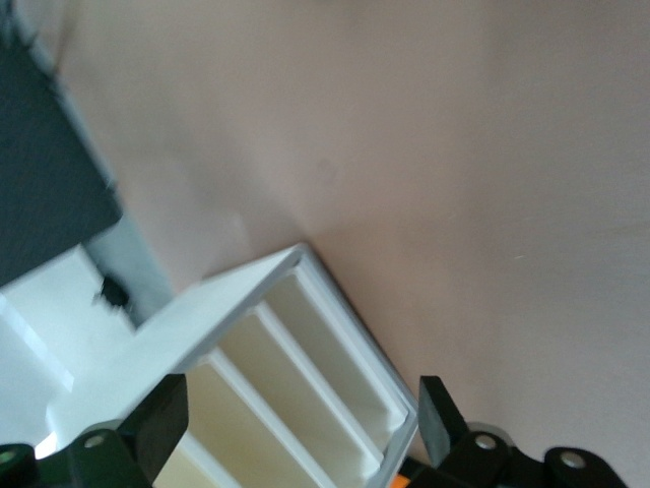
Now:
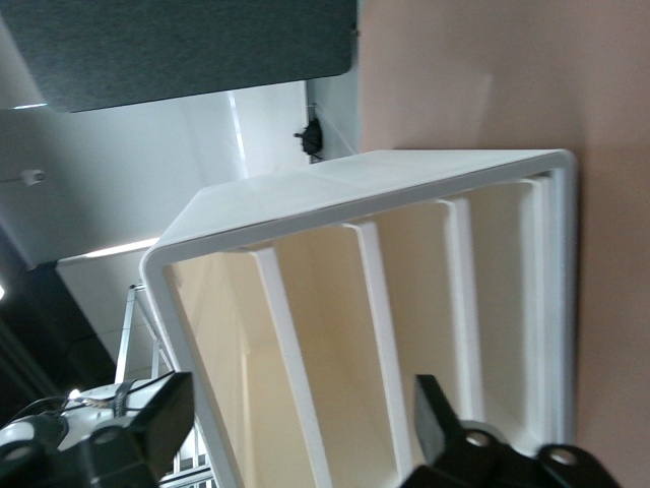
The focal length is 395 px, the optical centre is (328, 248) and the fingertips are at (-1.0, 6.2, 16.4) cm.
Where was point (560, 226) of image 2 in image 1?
[324, 284]
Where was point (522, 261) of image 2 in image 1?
[320, 314]
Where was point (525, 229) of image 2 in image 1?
[308, 297]
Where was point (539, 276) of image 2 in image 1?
[332, 317]
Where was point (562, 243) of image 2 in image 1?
[331, 292]
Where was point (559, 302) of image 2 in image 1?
[351, 326]
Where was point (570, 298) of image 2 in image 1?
[355, 320]
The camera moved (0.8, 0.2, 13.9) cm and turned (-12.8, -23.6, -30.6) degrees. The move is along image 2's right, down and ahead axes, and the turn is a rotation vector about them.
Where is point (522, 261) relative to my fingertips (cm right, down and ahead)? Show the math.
Same point in image 1: (320, 314)
Lens distortion: small
Corrected for the turn = (320, 314) rotated by (12.8, 23.6, 30.6) degrees = (471, 260)
Parallax in x = 471 - 522 = -51 px
Pixels from centre = 471 - 328 = 143 px
Depth = (focal length * move right - pixels from centre * move ahead) / parallax = (395 * 0.8 - 143 * 13.9) / (-51) = (316 - 1987.7) / (-51) = -1671.7 / (-51) = 32.8 cm
Right of the camera = (x - centre x) * depth / focal length = (522 - 328) * 32.8 / 395 = 16.1 cm
Down from the camera = (y - centre y) * depth / focal length = (261 - 248) * 32.8 / 395 = 1.1 cm
From the fingertips = (right, down, depth) - fingertips = (16.1, 1.1, 32.8) - (-1.0, 6.2, 16.4) = (17.1, -5.1, 16.4) cm
If I closed now, would that point be between the fingertips? no
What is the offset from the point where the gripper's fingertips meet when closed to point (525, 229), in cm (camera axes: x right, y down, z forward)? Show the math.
Same point in image 1: (308, 297)
Lens distortion: small
Corrected for the turn = (308, 297) rotated by (12.8, 23.6, 30.6) degrees = (470, 239)
Parallax in x = 470 - 525 = -55 px
Pixels from centre = 470 - 328 = 142 px
Depth = (focal length * move right - pixels from centre * move ahead) / parallax = (395 * 0.8 - 142 * 13.9) / (-55) = (316 - 1973.8) / (-55) = -1657.8 / (-55) = 30.1 cm
Right of the camera = (x - centre x) * depth / focal length = (525 - 328) * 30.1 / 395 = 15.0 cm
Down from the camera = (y - centre y) * depth / focal length = (229 - 248) * 30.1 / 395 = -1.4 cm
From the fingertips = (right, down, depth) - fingertips = (15.0, -1.4, 30.1) - (-1.0, 6.2, 16.4) = (16.0, -7.6, 13.7) cm
If I closed now, would that point be between the fingertips? no
